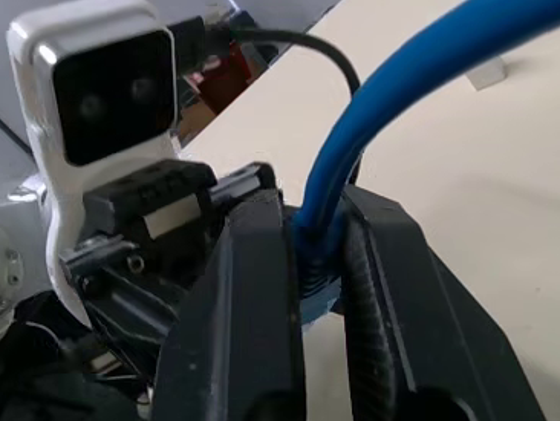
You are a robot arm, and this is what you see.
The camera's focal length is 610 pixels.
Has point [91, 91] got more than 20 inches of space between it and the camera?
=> no
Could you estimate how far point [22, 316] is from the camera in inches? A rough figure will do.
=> Point [22, 316] has a depth from the camera of 11 inches.
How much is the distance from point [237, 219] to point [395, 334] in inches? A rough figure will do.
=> In the real scene, point [237, 219] and point [395, 334] are separated by 1 inch, point to point.
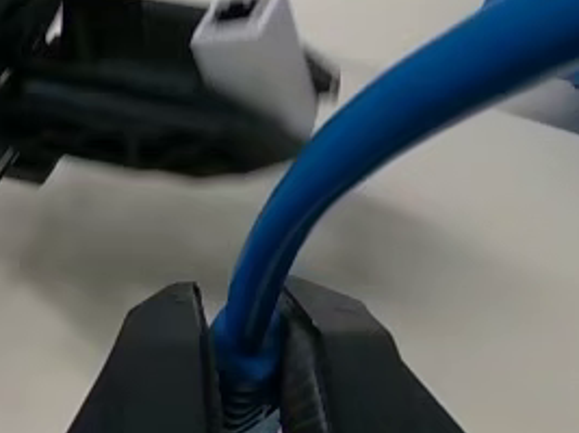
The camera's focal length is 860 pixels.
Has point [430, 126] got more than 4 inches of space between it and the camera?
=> no
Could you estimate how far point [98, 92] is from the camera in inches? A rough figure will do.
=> Point [98, 92] has a depth from the camera of 8 inches.
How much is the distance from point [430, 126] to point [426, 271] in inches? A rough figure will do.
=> In the real scene, point [430, 126] and point [426, 271] are separated by 7 inches, point to point.
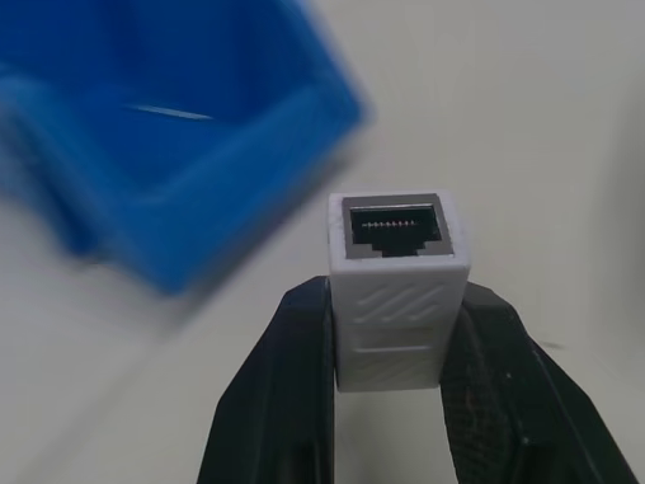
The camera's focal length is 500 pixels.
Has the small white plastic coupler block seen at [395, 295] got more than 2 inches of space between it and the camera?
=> yes
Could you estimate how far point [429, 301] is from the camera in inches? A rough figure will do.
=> Point [429, 301] has a depth from the camera of 3 inches.
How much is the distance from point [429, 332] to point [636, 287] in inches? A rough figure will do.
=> In the real scene, point [429, 332] and point [636, 287] are separated by 5 inches, point to point.
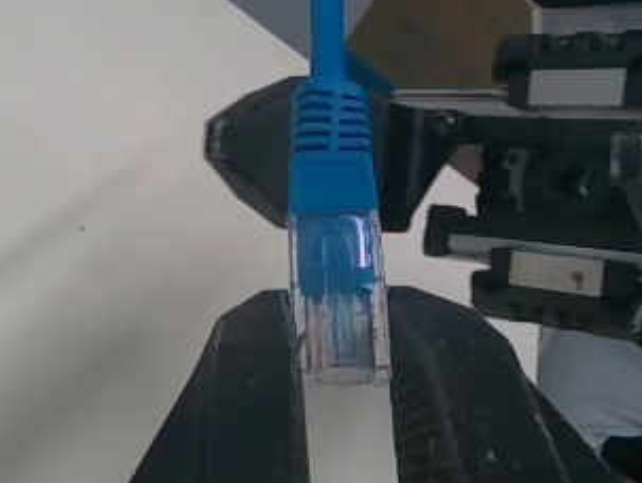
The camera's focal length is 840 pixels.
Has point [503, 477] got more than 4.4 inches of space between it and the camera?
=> no
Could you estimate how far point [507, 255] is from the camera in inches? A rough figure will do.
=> Point [507, 255] has a depth from the camera of 7 inches.
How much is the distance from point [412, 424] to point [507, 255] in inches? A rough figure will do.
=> In the real scene, point [412, 424] and point [507, 255] are separated by 4 inches, point to point.
